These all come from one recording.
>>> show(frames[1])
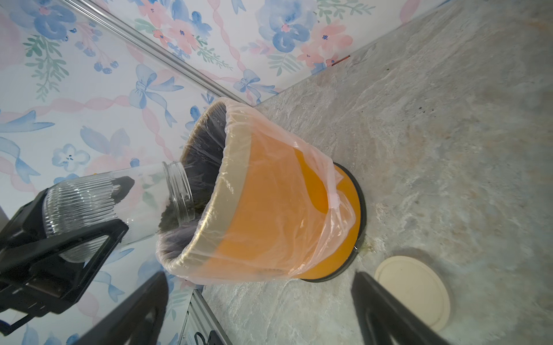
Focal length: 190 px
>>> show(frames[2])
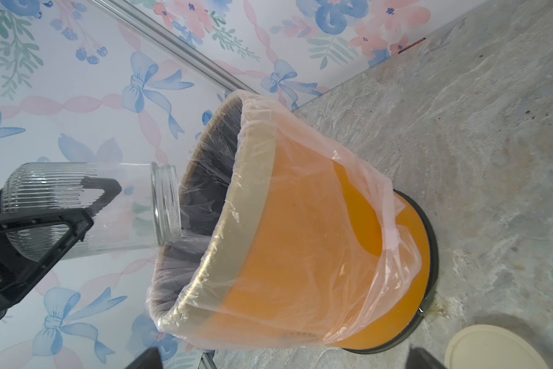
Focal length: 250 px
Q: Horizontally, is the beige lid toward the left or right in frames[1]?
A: right
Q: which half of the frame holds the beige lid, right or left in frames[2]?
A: right
